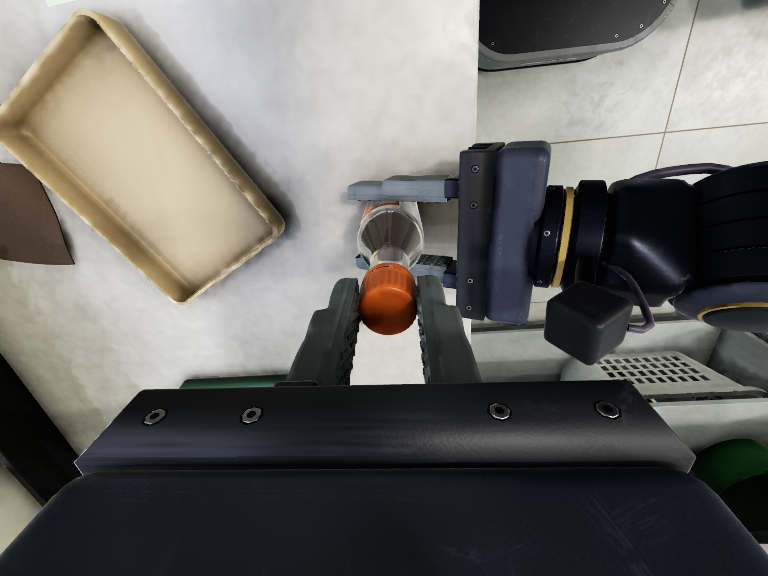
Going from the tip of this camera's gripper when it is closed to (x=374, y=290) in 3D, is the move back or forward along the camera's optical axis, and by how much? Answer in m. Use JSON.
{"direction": "back", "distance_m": 0.018}

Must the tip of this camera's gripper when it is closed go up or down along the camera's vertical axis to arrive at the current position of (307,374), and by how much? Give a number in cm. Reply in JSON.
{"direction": "down", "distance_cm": 2.2}

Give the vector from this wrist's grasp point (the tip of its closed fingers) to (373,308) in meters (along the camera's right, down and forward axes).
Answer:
(-0.007, 0.006, -0.014)

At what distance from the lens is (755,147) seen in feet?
3.523

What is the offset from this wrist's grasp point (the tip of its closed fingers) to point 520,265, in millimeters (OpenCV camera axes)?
(81, -17, 44)

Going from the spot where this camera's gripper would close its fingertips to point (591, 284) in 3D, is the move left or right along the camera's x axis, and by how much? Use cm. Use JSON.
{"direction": "right", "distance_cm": 8.7}

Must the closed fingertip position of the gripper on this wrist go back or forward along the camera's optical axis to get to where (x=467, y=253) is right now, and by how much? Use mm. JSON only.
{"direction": "forward", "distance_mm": 55}

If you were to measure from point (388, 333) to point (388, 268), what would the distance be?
30 millimetres

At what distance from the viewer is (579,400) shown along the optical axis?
2.73 inches

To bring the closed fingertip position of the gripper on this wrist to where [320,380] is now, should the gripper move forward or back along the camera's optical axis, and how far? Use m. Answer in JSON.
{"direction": "back", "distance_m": 0.067}

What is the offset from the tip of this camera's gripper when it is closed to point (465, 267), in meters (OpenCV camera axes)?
(0.051, -0.017, 0.060)

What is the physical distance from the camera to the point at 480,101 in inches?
41.00

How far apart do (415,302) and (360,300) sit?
24mm

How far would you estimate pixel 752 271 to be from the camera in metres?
0.151

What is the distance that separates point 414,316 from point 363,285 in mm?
27

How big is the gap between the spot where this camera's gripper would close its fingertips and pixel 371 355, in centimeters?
24.6

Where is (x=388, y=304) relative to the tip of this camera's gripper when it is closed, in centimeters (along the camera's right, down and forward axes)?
(0.0, 0.4, -1.5)

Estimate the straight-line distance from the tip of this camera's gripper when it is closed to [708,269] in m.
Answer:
0.154

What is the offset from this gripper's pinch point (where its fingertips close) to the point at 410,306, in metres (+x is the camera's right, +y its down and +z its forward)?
(0.009, 0.005, -0.015)

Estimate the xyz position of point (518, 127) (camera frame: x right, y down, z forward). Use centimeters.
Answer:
(42.2, -50.4, 107.1)
